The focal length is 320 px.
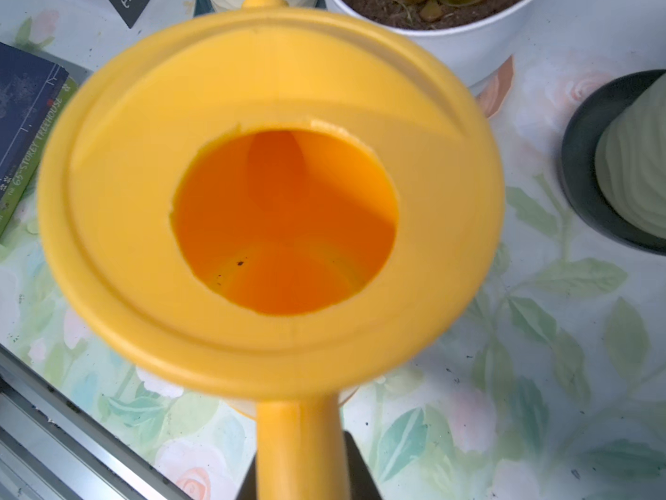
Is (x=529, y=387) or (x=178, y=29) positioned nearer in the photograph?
(x=178, y=29)

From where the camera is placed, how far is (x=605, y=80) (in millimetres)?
283

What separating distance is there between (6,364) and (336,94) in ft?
1.26

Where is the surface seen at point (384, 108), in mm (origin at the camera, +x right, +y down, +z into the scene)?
(10, -27, 68)

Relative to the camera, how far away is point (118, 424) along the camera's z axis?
240 millimetres

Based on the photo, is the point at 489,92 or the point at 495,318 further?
the point at 489,92

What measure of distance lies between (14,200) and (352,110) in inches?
15.51

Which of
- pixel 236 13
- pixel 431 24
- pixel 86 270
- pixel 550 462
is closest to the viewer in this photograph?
pixel 86 270

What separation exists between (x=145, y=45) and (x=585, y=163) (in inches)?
11.70

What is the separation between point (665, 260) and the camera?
0.810ft

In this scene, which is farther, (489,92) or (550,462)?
(489,92)

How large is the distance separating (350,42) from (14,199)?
0.39 m

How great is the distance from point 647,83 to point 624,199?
94 mm

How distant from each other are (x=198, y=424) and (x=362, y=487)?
0.21 meters

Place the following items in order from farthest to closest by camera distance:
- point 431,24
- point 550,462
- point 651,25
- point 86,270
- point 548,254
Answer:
point 651,25 → point 548,254 → point 550,462 → point 431,24 → point 86,270

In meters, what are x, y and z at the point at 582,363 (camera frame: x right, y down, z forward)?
(0.167, 0.072, 0.233)

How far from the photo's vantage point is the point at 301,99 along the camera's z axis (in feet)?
0.22

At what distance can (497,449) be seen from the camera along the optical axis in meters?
0.22

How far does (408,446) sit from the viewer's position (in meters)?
0.23

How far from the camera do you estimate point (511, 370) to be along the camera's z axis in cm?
23.4

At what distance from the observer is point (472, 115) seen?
7.1 centimetres

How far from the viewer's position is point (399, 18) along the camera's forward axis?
0.630 ft

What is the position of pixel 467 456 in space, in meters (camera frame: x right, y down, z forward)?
(0.090, 0.131, 0.223)
